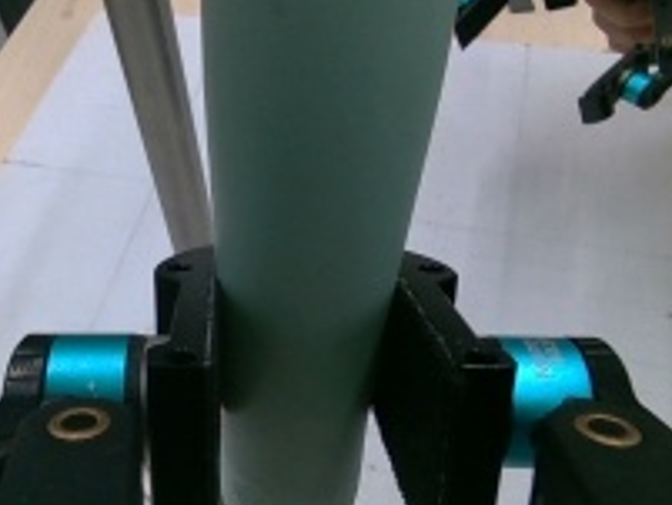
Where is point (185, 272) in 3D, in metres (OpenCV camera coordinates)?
(-0.023, 0.003, 0.106)

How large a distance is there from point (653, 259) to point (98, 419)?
0.483 m

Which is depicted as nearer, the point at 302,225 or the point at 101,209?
the point at 302,225

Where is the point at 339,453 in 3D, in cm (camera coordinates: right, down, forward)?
(0.0, 3.1, 11.1)

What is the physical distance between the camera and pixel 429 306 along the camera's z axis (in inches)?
3.63

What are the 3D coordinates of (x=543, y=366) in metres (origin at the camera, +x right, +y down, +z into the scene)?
(0.022, 0.013, 0.084)

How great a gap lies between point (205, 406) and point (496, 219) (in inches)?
17.96

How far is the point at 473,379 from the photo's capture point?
78 mm

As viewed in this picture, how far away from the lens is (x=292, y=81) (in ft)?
0.235

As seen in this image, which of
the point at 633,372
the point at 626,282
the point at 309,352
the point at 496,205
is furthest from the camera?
the point at 496,205

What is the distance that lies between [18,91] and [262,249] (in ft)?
2.016

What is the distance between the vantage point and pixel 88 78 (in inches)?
23.83

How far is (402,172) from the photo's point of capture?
0.270 ft

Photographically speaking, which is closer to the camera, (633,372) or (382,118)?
(382,118)

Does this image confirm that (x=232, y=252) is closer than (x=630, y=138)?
Yes

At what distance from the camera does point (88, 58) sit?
0.621 m

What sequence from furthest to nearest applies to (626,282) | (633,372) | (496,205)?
(496,205)
(626,282)
(633,372)

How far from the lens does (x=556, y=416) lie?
7.4 cm

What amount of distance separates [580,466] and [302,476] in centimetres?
5.4

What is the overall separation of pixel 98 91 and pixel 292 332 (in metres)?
0.561

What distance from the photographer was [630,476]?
6.5cm

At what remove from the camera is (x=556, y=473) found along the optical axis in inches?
2.74

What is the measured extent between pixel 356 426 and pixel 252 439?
0.053ft
